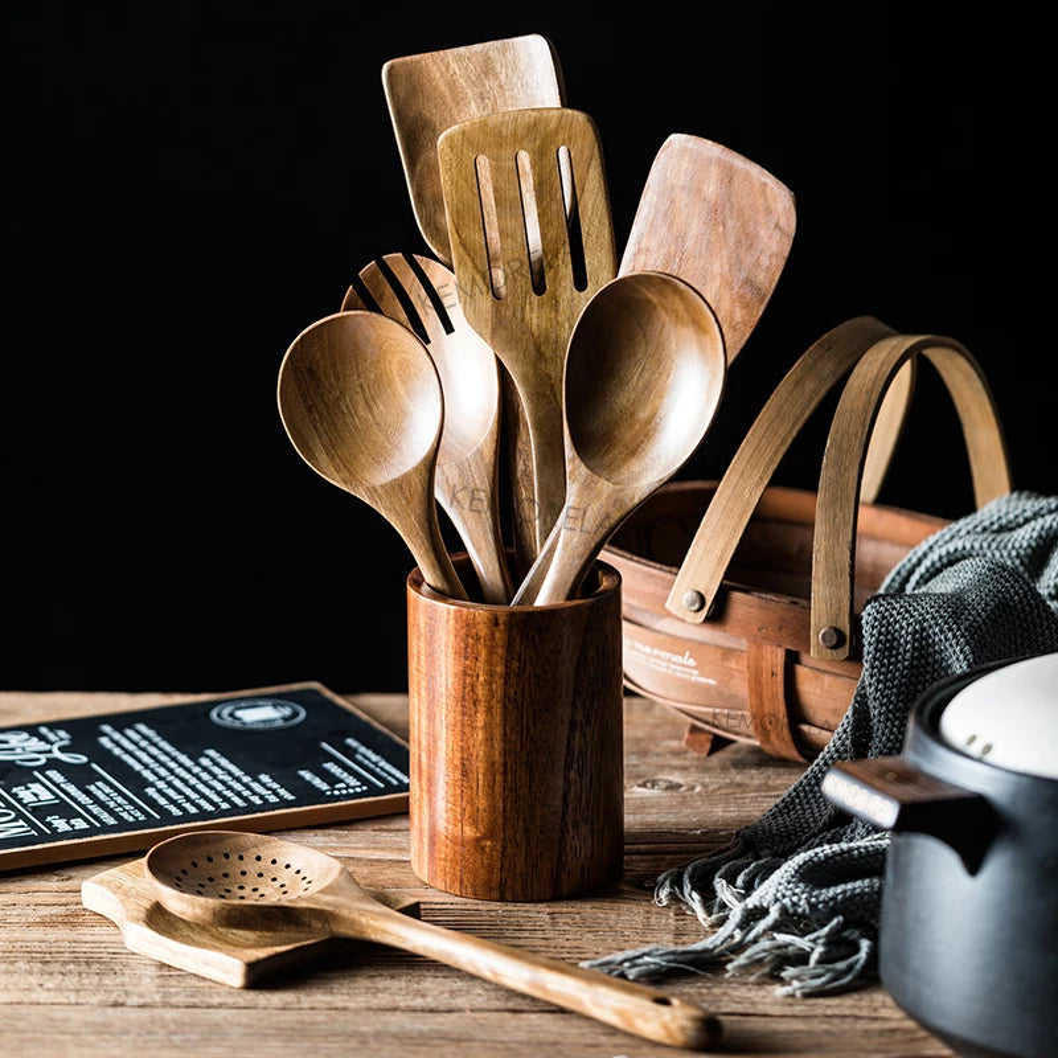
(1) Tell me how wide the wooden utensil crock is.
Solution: 11 cm
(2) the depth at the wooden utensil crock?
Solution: 124 cm
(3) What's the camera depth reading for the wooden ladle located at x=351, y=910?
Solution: 119 cm
